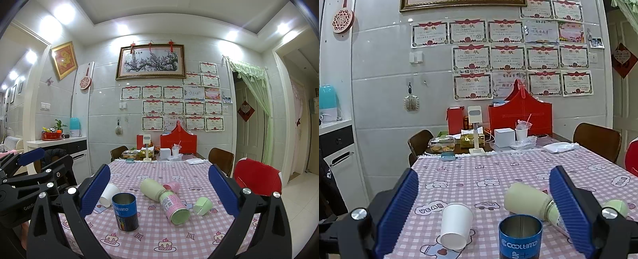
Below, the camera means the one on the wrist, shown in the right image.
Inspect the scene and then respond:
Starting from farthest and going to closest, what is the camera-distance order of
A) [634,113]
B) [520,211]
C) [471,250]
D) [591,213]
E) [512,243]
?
[634,113] → [520,211] → [471,250] → [512,243] → [591,213]

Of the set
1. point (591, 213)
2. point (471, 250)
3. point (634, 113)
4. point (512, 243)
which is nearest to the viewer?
point (591, 213)

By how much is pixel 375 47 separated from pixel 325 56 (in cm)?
48.7

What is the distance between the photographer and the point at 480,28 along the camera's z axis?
1438 millimetres

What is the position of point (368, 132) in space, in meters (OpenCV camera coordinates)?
(-0.860, 0.038, 1.532)

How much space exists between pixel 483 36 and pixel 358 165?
1.400 m

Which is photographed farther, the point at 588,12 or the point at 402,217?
the point at 588,12

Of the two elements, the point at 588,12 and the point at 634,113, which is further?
the point at 634,113

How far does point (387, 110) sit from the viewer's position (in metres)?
1.511

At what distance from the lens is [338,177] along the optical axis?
4.082ft

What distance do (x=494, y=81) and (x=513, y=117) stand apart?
333mm

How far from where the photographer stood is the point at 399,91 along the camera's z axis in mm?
1493

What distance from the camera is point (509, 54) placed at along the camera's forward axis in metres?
1.479

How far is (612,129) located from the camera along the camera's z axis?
3.243ft

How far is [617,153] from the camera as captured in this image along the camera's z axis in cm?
89.4

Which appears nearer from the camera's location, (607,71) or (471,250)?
(471,250)

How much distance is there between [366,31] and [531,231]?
172.5 centimetres

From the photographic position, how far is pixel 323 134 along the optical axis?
43.93 inches

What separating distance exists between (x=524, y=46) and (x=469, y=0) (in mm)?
538

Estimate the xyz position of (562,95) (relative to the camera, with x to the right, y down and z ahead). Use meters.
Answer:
(0.641, -0.253, 1.544)

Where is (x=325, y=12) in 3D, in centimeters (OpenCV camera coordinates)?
(-133.8, -97.6, 130.2)

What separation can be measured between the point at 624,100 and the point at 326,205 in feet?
9.600

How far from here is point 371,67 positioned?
1452mm
